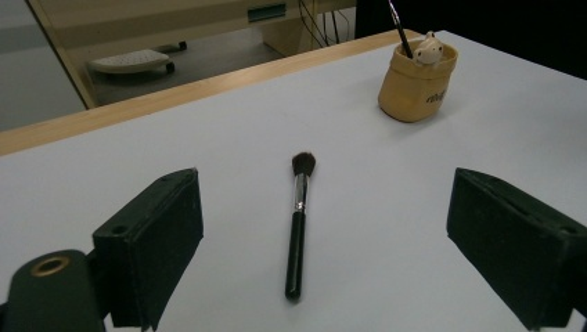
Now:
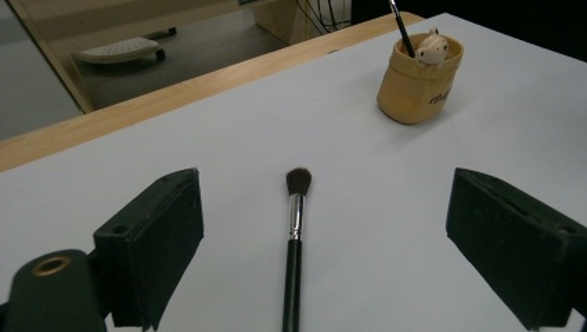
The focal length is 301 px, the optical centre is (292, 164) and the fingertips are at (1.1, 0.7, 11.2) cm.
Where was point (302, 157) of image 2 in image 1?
[307, 146]
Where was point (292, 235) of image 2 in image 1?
[297, 209]
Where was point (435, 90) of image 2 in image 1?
[431, 89]
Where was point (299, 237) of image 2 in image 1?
[303, 211]
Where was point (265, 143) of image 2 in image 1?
[272, 132]
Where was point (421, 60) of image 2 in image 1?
[418, 60]
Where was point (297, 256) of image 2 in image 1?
[301, 228]
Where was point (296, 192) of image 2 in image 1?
[302, 173]
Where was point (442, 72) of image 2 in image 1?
[438, 72]
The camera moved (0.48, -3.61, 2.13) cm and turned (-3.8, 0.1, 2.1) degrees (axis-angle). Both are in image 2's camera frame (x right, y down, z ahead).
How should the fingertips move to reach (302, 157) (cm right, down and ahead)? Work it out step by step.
In image 1: (307, 146)
Lens distortion: small
With the camera's turn undone = (307, 146) rotated by (3.8, -0.1, -2.1) degrees = (306, 125)
Disparity in y = 125 - 157 = -32 px
Pixels from centre = 125 - 164 = -39 px
Depth = (focal length * move down - pixels from centre * move ahead) / disparity = (301 * (-3.61) - (-39) * 2.13) / (-32) = (-1086.61 - (-83.07)) / (-32) = -1003.54 / (-32) = 31.4 cm
Right of the camera = (x - centre x) * depth / focal length = (302 - 292) * 31.4 / 301 = 1.0 cm
Down from the camera = (y - centre y) * depth / focal length = (157 - 164) * 31.4 / 301 = -0.7 cm
Offset = (right, down, depth) - fingertips = (1.0, -0.7, 31.4) - (1.1, 0.7, 11.2) = (-0.1, -1.4, 20.2) cm
Would closing now pinch that exact spot? no
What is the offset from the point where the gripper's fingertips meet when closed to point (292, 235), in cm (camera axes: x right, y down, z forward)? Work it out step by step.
In image 1: (297, 209)
Lens distortion: small
With the camera's turn undone = (297, 209) rotated by (3.8, -0.1, -2.1) degrees = (298, 189)
Disparity in y = 189 - 235 = -46 px
Pixels from centre = 189 - 164 = 25 px
Depth = (focal length * move down - pixels from centre * move ahead) / disparity = (301 * (-3.61) - 25 * 2.13) / (-46) = (-1086.61 - 53.25) / (-46) = -1139.86 / (-46) = 24.8 cm
Right of the camera = (x - centre x) * depth / focal length = (292 - 292) * 24.8 / 301 = 0.0 cm
Down from the camera = (y - centre y) * depth / focal length = (235 - 164) * 24.8 / 301 = 5.8 cm
Offset = (right, down, depth) - fingertips = (0.0, 5.8, 24.8) - (1.1, 0.7, 11.2) = (-1.1, 5.1, 13.6) cm
Would closing now pinch that exact spot? no
